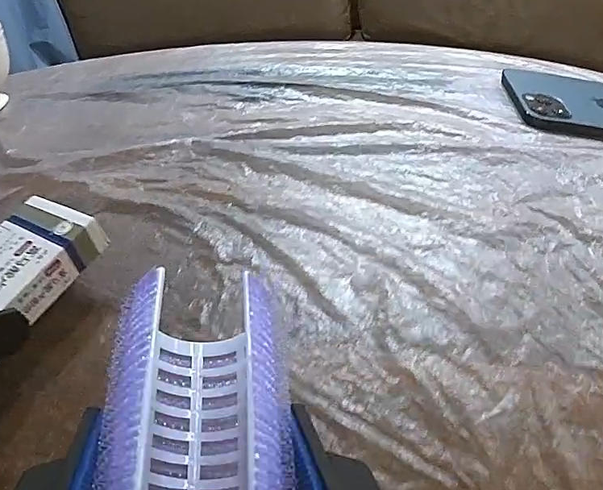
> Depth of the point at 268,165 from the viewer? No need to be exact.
24 centimeters.
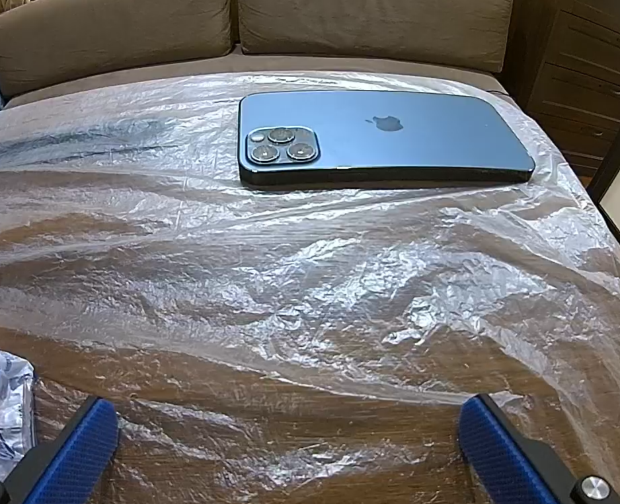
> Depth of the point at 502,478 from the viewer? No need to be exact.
7 centimeters.
